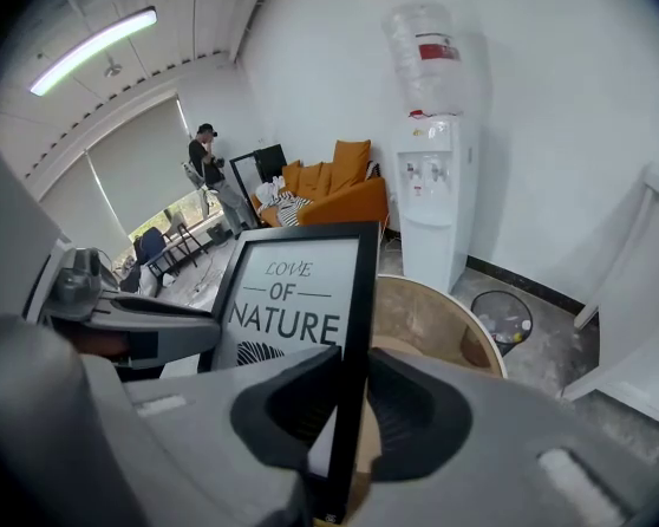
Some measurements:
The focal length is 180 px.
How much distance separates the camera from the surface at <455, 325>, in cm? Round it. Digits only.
38
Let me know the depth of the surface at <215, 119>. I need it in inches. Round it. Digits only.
83
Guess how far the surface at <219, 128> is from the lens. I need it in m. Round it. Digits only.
2.19
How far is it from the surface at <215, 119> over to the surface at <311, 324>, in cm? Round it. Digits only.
349
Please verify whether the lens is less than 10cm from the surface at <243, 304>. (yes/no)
no
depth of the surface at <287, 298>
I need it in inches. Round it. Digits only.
5
